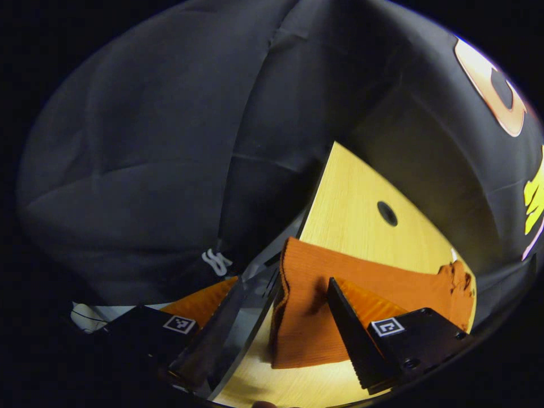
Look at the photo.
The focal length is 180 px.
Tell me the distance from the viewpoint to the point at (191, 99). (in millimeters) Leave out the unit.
220
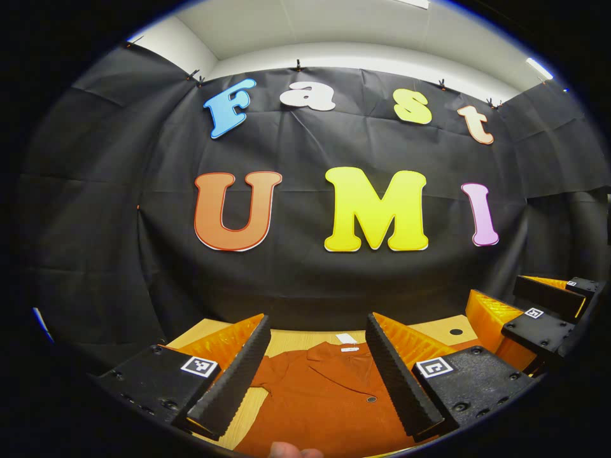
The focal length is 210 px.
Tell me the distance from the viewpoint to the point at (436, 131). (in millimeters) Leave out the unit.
560
